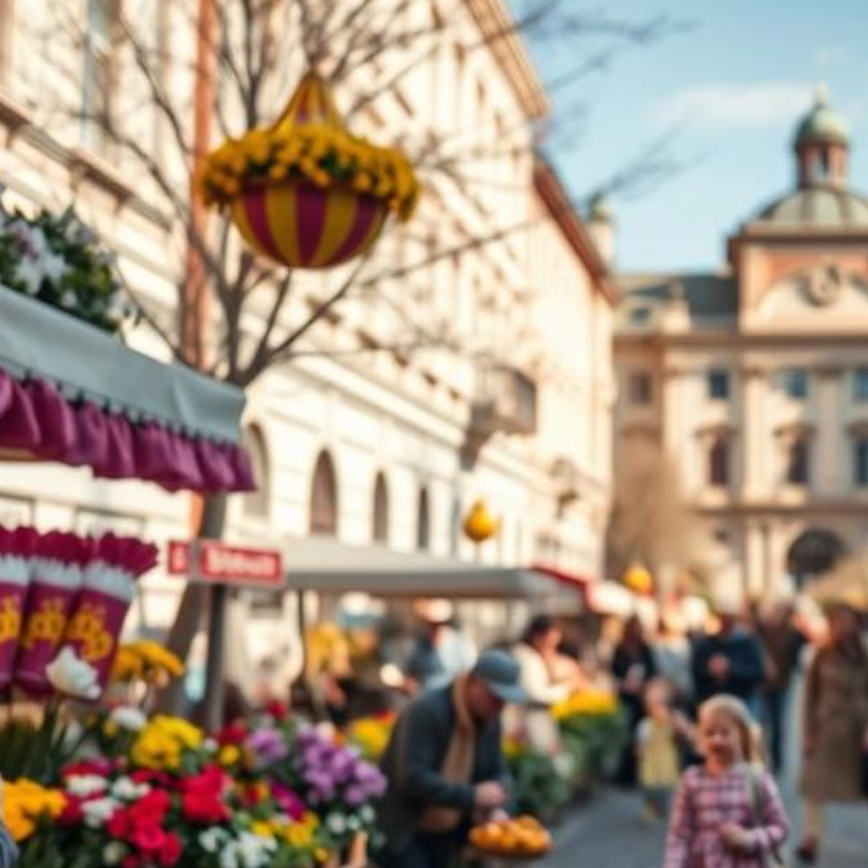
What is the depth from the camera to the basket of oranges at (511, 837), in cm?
753.1
